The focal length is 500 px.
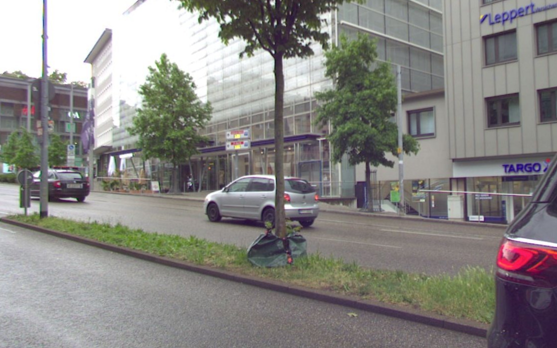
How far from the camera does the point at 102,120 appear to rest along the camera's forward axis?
78.2 m

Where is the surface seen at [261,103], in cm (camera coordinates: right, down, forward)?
(-122, -531, 3854)

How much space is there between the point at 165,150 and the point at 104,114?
161ft

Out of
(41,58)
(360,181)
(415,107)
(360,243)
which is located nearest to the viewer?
(360,243)

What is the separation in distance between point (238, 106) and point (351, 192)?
16002mm

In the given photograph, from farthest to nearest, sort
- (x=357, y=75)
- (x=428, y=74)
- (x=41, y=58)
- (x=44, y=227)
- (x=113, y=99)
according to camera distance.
(x=113, y=99) > (x=428, y=74) > (x=357, y=75) > (x=41, y=58) > (x=44, y=227)

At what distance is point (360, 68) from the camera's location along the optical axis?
21.6 metres

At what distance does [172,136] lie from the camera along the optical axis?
3226cm

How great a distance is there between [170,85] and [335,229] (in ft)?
77.4

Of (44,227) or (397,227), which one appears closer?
(44,227)

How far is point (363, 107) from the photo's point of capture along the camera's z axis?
20545mm

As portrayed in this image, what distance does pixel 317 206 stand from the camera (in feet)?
43.3

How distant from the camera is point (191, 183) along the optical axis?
1844 inches

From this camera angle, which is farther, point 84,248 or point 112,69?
point 112,69

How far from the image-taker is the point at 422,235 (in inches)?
511

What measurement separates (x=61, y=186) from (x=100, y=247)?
14.8m

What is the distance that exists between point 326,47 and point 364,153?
14.0 meters

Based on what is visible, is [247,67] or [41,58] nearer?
[41,58]

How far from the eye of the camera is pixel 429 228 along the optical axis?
15.4 m

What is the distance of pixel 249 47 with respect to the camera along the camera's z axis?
25.0 feet

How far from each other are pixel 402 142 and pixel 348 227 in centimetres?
561

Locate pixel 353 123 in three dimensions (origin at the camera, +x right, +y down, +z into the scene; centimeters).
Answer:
(312, -202, 2029)

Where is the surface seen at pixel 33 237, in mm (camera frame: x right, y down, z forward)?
(-5233, 1319, 11244)
